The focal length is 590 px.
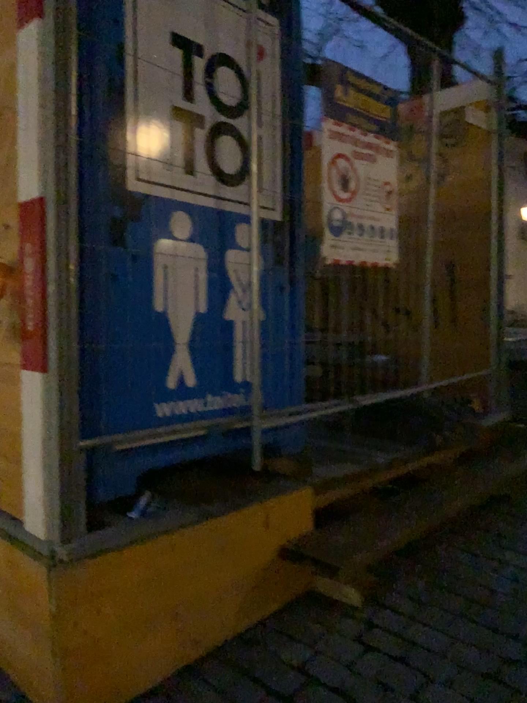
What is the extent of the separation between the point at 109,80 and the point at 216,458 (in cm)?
159

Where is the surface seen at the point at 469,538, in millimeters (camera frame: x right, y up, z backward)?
(990, -929, -2801)

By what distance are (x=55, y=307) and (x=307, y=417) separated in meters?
1.23

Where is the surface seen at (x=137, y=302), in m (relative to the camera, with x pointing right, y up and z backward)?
(-0.42, 0.14, -1.97)

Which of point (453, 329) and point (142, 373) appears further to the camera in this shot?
point (453, 329)

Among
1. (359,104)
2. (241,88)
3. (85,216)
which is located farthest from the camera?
(359,104)

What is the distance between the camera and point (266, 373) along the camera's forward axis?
8.03 feet

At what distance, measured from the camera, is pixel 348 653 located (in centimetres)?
200

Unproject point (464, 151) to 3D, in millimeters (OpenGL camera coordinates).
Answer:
(1312, 1254, -3814)

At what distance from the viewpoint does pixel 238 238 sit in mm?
2314

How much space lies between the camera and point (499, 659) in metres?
1.96

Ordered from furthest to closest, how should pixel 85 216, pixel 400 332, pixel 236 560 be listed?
pixel 400 332 → pixel 236 560 → pixel 85 216

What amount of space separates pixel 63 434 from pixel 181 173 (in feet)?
3.27

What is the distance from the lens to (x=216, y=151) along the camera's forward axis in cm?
222

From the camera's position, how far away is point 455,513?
2963 mm

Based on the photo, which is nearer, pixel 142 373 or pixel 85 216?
pixel 85 216

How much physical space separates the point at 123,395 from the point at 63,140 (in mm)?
805

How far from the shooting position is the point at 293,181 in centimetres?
250

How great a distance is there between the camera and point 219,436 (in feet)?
7.64

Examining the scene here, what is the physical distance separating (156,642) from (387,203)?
2195mm

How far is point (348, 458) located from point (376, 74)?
6.14ft

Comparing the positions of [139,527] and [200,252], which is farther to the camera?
[200,252]

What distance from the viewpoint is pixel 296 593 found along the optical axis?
2355mm
